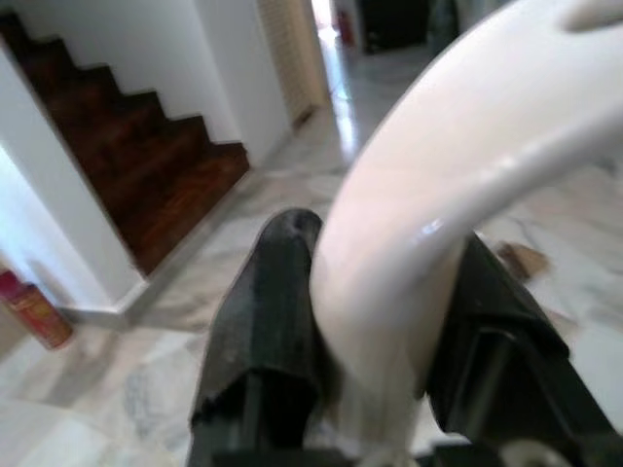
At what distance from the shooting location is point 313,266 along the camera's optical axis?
6.4 cm

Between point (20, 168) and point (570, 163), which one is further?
point (20, 168)

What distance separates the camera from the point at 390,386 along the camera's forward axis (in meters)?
0.064

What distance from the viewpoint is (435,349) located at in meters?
0.066

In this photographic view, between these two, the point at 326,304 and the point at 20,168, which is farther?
the point at 20,168

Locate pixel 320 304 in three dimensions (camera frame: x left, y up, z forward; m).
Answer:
(-0.001, -0.012, 0.060)

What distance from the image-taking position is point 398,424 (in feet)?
0.234

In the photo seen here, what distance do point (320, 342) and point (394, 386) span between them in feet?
0.050

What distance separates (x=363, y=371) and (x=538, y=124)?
0.045m

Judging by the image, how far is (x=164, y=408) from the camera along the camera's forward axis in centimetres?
101.5

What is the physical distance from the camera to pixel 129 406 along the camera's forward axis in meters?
1.042

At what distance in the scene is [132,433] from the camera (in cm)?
98.0

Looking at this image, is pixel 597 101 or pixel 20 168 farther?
pixel 20 168

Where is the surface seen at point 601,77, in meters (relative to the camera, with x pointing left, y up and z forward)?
(-0.041, 0.021, 0.056)

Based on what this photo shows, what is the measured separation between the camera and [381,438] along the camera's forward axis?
7.1cm

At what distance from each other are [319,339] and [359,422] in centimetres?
1.9

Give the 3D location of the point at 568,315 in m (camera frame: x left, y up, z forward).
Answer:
(-0.625, -0.212, 0.954)

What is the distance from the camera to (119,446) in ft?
3.152
